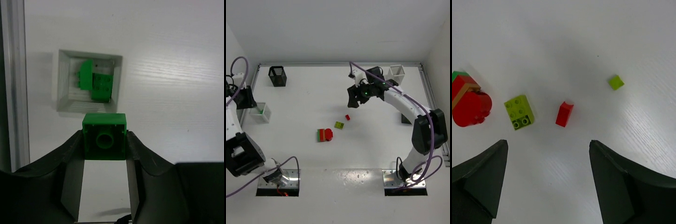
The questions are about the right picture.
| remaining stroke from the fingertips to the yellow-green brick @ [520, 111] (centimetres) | 11.8 |
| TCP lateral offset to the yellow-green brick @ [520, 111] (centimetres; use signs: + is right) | -4.4 |
